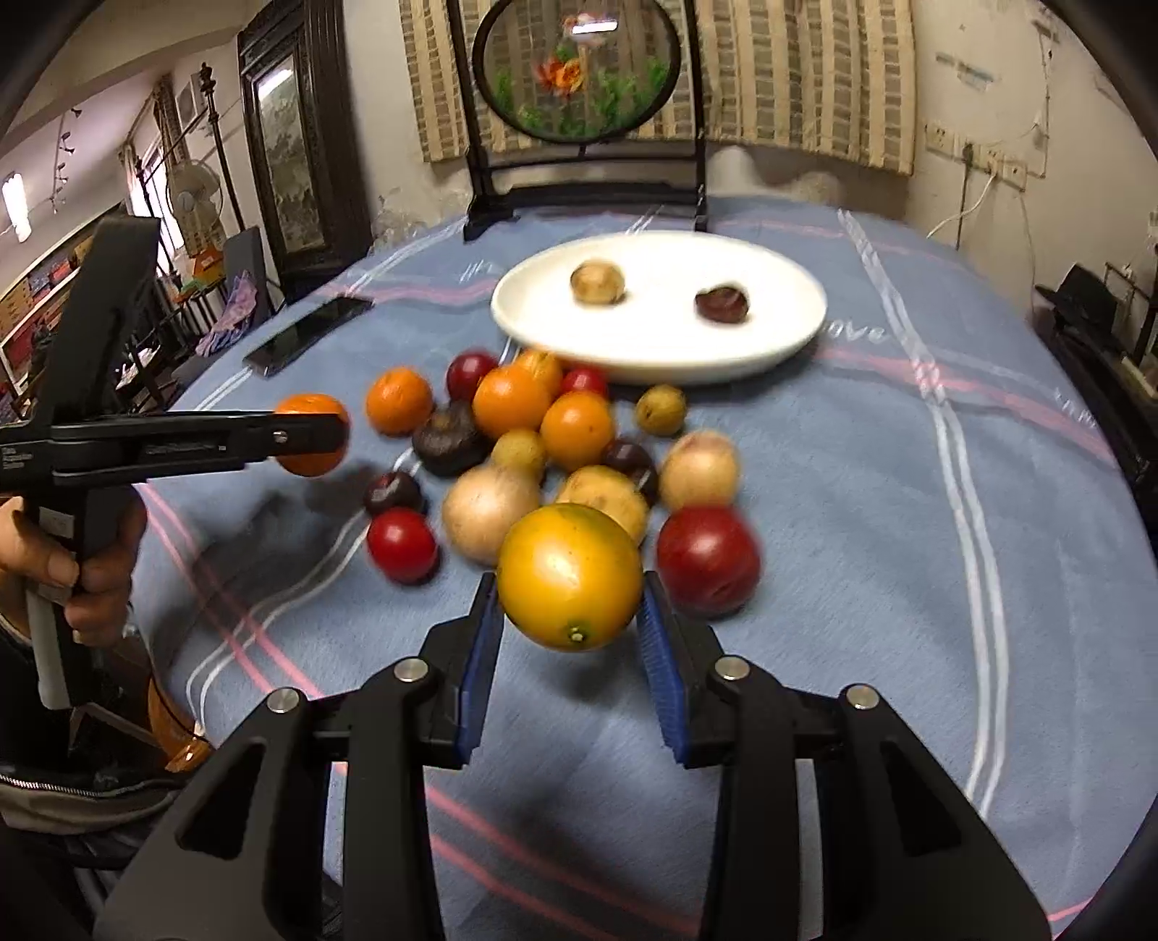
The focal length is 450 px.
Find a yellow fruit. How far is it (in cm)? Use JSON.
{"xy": [569, 573], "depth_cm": 10.1}
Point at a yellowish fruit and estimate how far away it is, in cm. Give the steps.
Location: (601, 488)
Edges: (569, 477), (648, 518)
Span in the image = √((648 − 569)² + (518 − 477)²) = 89 px
True span ≈ 3.5 cm
Depth = focal length × true span ÷ span in the image = 450 × 3.5 ÷ 89 = 17.7 cm
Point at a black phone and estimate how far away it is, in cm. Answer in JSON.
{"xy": [275, 354], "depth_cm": 38.3}
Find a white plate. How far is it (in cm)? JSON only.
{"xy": [653, 338], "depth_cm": 30.4}
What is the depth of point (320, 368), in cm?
35.6
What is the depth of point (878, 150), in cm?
64.5
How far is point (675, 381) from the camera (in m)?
0.245
